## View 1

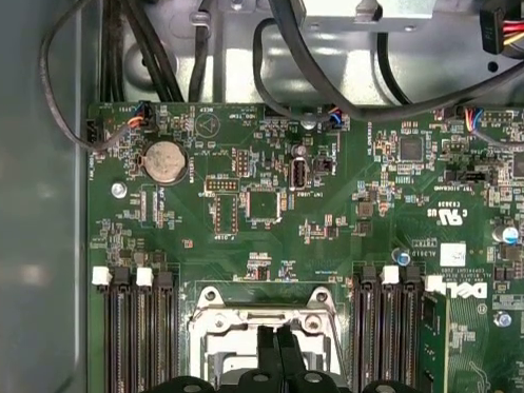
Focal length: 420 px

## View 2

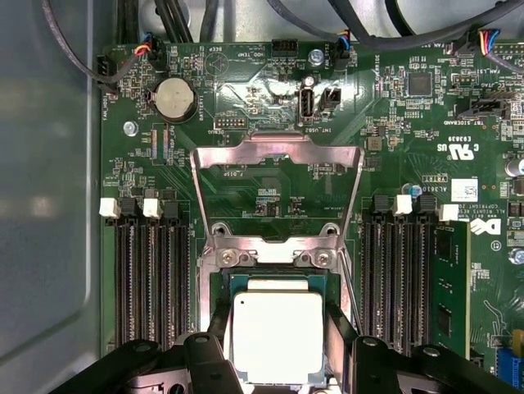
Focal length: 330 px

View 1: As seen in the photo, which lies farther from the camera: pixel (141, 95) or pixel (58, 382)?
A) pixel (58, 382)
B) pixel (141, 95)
B)
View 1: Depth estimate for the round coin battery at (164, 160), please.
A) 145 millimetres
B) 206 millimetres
B)
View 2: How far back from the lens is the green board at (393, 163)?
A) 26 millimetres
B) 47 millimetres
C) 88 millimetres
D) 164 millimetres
D)
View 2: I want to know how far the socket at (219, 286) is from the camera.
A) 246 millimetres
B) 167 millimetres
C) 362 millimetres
B)
